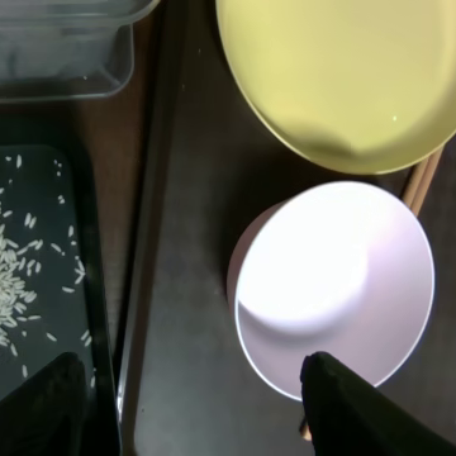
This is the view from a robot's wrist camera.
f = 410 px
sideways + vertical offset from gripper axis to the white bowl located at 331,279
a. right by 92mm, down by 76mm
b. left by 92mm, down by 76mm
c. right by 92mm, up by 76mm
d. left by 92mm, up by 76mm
a
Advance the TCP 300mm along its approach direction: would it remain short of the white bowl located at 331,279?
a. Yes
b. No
b
